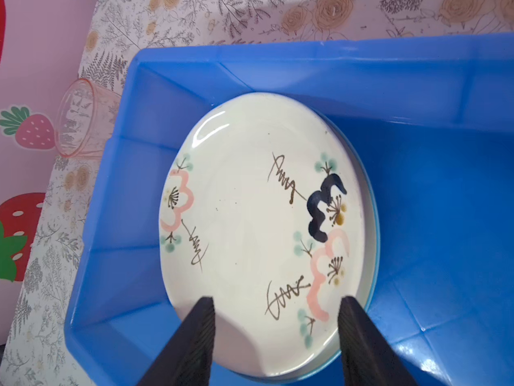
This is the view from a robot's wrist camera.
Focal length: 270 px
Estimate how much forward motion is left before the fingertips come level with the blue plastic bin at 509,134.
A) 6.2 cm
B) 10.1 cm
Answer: B
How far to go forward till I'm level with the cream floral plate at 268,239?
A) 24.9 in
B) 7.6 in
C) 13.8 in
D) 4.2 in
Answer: D
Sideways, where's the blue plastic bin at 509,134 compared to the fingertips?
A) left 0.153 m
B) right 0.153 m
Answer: B
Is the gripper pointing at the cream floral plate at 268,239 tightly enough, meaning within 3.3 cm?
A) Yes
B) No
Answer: B
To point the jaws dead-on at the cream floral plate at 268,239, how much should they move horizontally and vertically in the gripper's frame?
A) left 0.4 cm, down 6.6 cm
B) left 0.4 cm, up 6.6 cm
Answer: A
